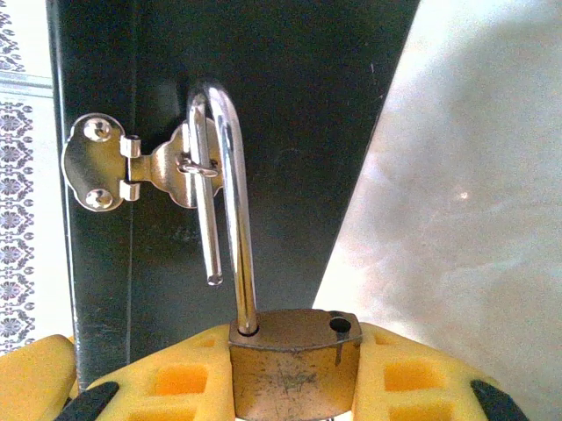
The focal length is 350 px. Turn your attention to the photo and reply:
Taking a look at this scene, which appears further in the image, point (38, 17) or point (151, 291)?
point (38, 17)

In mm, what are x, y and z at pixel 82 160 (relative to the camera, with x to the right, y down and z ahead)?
(-43, -12, 75)

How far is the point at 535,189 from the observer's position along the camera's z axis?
0.072 m

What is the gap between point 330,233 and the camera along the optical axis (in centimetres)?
12.1

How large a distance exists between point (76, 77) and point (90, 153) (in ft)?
0.052

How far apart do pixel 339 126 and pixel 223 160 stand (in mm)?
44

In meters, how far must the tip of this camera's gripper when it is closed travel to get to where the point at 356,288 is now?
0.039

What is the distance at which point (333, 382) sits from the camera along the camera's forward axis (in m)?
0.077

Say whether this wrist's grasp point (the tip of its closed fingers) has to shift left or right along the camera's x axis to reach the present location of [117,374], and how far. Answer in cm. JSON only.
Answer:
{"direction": "left", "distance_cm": 3.2}

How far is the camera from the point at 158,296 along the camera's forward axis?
105 millimetres

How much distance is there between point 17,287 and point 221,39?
0.683 metres

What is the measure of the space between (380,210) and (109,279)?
3.27 inches

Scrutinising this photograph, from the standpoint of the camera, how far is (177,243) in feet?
0.315

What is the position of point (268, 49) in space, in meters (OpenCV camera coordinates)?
(-0.003, -0.038, 0.079)

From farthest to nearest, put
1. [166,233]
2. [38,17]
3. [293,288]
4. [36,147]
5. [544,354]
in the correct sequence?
1. [36,147]
2. [38,17]
3. [293,288]
4. [166,233]
5. [544,354]

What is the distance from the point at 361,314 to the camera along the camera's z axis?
11.9 cm

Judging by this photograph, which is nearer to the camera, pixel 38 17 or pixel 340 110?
pixel 340 110

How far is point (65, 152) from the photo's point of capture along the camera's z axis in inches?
2.88

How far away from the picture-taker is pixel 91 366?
0.114m

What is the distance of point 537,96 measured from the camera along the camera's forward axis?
2.78 inches

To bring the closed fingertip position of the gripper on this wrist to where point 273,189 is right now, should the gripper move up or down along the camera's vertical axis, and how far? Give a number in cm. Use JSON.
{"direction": "up", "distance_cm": 4.3}

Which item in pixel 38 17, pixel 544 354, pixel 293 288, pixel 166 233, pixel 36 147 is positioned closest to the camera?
pixel 544 354

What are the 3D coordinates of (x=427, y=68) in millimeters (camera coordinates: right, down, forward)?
(40, -39, 93)

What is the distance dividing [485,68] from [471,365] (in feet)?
0.235

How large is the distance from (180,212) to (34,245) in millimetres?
654

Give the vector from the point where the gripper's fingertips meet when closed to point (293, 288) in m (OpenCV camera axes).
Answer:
(0.004, -0.007, 0.036)

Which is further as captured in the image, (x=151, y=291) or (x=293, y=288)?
(x=293, y=288)
